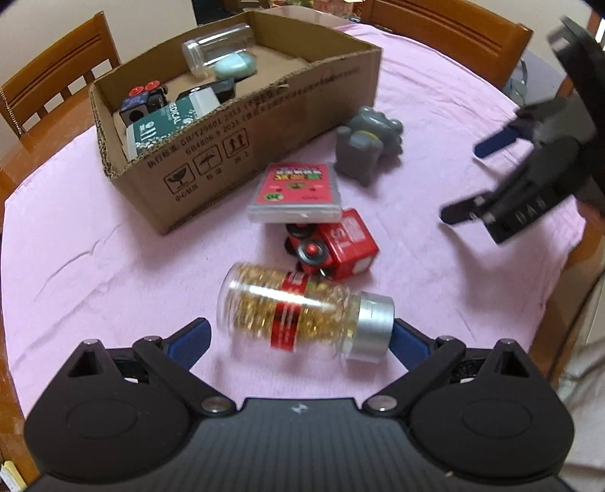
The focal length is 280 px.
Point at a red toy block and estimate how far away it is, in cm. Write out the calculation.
Pixel: (340, 243)
Opposite edges: (295, 257), (372, 236)
Span in pixels = sqrt((372 - 295)^2 + (257 - 236)^2) = 80 px
Physical span: about 5.1 cm
Depth = focal length * physical span / span in pixels = 280 * 5.1 / 80 = 17.9 cm
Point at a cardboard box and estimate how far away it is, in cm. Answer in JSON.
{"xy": [265, 125], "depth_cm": 19.4}
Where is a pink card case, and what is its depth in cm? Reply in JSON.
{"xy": [297, 193], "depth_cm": 17.0}
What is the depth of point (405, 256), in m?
0.20
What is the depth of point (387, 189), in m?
0.22
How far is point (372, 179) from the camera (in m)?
0.23
